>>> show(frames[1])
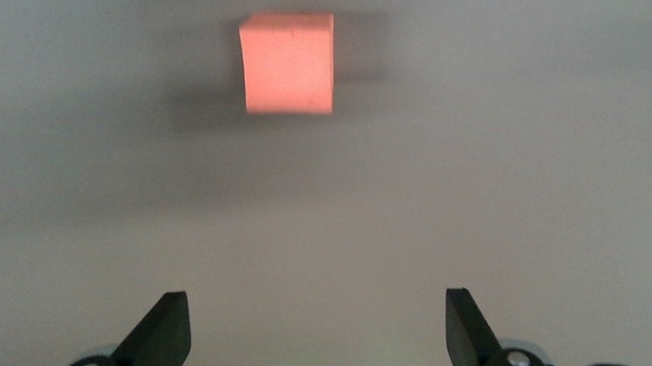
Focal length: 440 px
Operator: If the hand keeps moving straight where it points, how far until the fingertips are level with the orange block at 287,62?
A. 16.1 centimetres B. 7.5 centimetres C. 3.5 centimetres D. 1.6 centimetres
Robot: A. 16.1 centimetres
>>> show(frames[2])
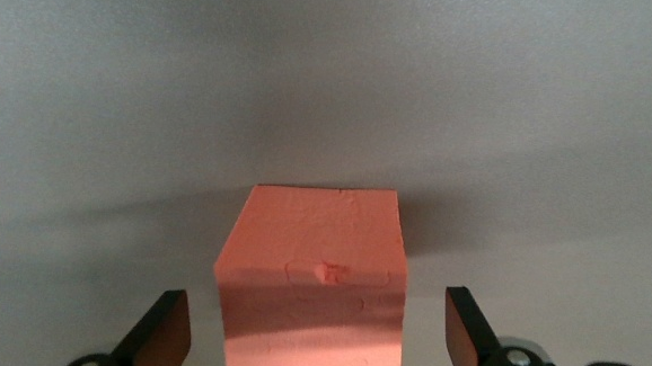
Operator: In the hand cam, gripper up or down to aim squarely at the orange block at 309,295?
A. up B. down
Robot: A. up
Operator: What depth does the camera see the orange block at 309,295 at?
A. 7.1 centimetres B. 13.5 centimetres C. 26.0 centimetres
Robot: B. 13.5 centimetres
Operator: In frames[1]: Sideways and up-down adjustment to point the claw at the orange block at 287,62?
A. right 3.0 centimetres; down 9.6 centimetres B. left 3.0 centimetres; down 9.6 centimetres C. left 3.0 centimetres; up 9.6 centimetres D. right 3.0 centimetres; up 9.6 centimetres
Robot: C. left 3.0 centimetres; up 9.6 centimetres
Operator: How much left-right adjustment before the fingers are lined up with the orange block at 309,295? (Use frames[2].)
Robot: left 0.1 centimetres
